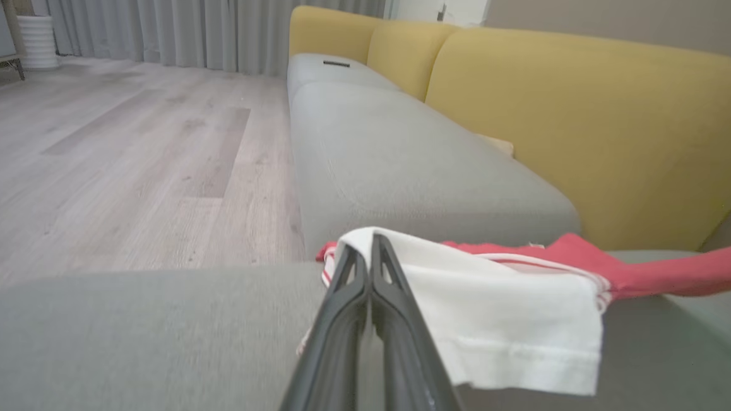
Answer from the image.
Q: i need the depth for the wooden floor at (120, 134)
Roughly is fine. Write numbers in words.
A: five feet
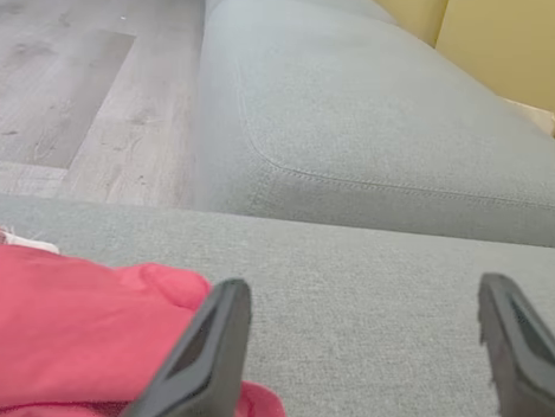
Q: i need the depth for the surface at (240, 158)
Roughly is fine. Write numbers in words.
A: two feet
